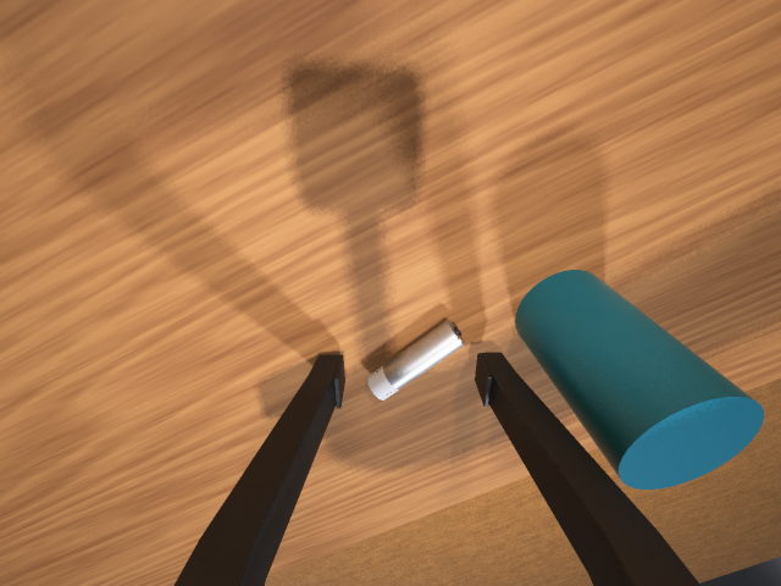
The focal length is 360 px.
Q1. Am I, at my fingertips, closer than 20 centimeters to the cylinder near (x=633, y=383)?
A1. Yes

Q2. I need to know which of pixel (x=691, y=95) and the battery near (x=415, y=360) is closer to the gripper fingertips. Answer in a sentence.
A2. Considering pixel (x=691, y=95) and the battery near (x=415, y=360), the one nearest the gripper tips turns out to be the battery near (x=415, y=360).

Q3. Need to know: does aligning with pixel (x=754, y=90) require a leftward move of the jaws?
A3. No

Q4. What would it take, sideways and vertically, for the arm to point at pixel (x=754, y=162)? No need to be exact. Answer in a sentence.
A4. In the wrist camera view, aligning the jaws with pixel (x=754, y=162) takes a move of 14 centimeters to the right and 9 centimeters up.

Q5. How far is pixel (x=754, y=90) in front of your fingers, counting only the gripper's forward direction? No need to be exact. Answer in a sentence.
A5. Counting only the direction the gripper points, pixel (x=754, y=90) is ahead of the jaw tips by 1 centimeter.

